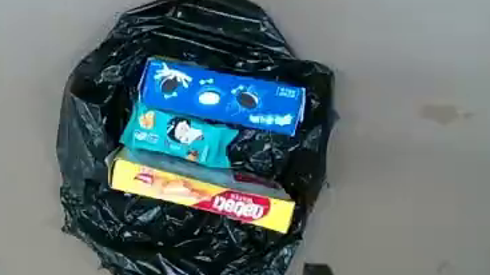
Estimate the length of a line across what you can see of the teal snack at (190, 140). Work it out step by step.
True span: about 11.8 cm
Edge pixels: (128, 123), (226, 150)
Span in pixels = sqrt((226 - 128)^2 + (150 - 123)^2) = 102 px
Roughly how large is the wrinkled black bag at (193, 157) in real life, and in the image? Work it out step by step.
True span: about 32.7 cm
Edge pixels: (102, 261), (289, 50)
Span in pixels = sqrt((289 - 102)^2 + (261 - 50)^2) = 282 px
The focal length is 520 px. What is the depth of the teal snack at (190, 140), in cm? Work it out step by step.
Depth = focal length * true span / span in pixels = 520 * 11.8 / 102 = 60.2 cm
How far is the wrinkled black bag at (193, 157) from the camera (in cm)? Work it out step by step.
Depth = focal length * true span / span in pixels = 520 * 32.7 / 282 = 60.3 cm
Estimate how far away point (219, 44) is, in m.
0.579
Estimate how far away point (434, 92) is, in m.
0.627
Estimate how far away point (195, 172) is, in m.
0.578
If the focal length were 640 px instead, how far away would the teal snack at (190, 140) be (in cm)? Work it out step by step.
Depth = focal length * true span / span in pixels = 640 * 11.8 / 102 = 74.0 cm
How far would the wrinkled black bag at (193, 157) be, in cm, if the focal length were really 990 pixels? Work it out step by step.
Depth = focal length * true span / span in pixels = 990 * 32.7 / 282 = 114.8 cm
